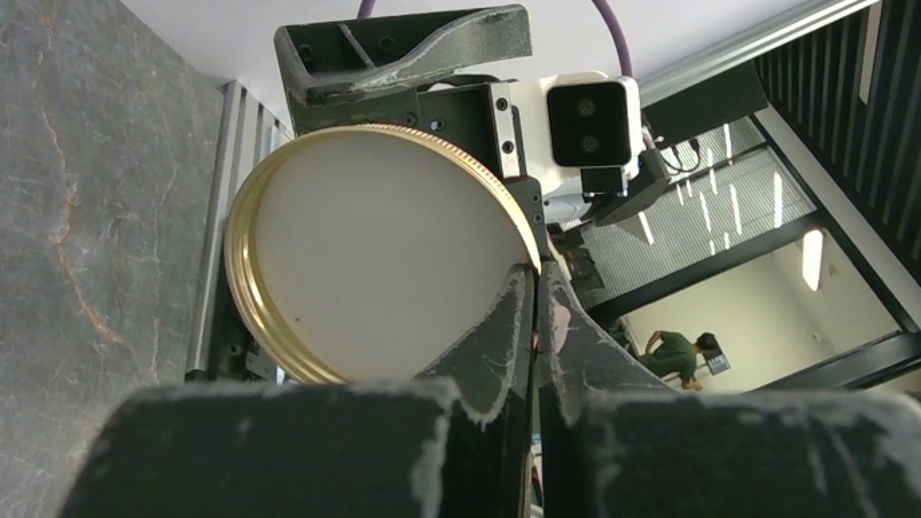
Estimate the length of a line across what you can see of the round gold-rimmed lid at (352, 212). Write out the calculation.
True size ≈ 6.0 cm
Edge pixels: (309, 134), (419, 332)
Size in the image = √((419 - 309)² + (332 - 134)²) = 227 px
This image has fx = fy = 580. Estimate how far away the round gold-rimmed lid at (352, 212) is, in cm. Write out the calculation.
Distance from the camera = focal length × true size / size in the image = 580 × 6.0 / 227 = 15.3 cm
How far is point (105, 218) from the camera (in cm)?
42.8
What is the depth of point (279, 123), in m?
0.755
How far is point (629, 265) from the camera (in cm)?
415.2
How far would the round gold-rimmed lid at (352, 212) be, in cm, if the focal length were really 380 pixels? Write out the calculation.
Distance from the camera = focal length × true size / size in the image = 380 × 6.0 / 227 = 10.0 cm
